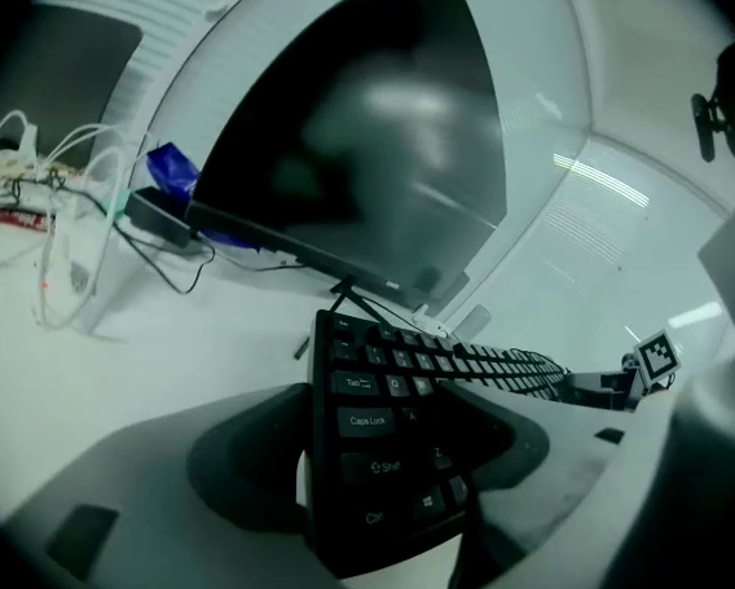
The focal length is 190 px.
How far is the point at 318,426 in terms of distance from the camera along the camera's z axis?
0.272 feet

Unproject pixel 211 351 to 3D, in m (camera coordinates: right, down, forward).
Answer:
(-0.158, 0.058, 0.166)

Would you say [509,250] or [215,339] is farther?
[509,250]

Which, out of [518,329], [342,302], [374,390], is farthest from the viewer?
[518,329]

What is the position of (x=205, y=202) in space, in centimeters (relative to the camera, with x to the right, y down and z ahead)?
(-12.4, -6.9, 11.7)

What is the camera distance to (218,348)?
0.17 m

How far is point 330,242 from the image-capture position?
0.22 metres

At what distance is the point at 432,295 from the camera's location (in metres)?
0.54

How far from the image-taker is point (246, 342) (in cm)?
20.5

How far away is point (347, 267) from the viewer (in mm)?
259

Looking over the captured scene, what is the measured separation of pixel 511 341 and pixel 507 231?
53.0 cm

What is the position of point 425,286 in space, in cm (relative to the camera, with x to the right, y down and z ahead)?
(13.9, -1.9, 45.9)

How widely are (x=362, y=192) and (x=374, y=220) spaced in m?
0.04

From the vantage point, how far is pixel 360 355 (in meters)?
0.11

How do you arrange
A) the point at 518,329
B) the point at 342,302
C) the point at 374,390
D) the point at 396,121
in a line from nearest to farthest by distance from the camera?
the point at 374,390
the point at 396,121
the point at 342,302
the point at 518,329

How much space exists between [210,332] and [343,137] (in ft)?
0.77

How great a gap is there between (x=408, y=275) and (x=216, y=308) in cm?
31.4

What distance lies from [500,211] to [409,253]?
0.36m

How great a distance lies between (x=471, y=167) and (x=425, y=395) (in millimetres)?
345

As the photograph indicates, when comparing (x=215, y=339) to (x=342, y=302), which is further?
(x=342, y=302)

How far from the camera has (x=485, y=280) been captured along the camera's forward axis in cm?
94.6

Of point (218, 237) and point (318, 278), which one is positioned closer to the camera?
point (218, 237)

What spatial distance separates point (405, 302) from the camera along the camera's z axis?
2.224ft
